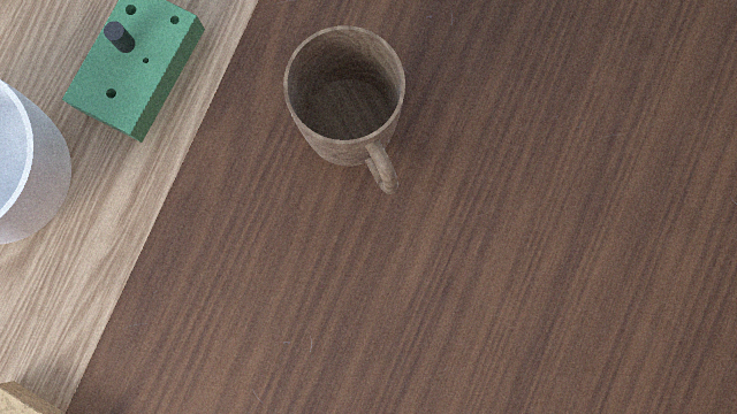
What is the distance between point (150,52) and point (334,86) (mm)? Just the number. 133
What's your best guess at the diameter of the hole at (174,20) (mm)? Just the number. 6
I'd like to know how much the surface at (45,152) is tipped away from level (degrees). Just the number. 89
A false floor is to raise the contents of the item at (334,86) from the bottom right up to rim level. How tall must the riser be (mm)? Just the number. 95
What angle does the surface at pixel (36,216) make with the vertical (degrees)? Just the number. 4
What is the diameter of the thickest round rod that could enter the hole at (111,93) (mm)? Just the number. 7
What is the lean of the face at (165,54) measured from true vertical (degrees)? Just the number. 89
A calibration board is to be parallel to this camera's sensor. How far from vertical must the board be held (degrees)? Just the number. 83
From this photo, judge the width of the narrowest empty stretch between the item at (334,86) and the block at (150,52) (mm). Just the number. 92
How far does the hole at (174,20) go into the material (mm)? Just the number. 8
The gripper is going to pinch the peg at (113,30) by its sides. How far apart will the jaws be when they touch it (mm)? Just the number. 14
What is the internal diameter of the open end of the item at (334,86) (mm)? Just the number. 70
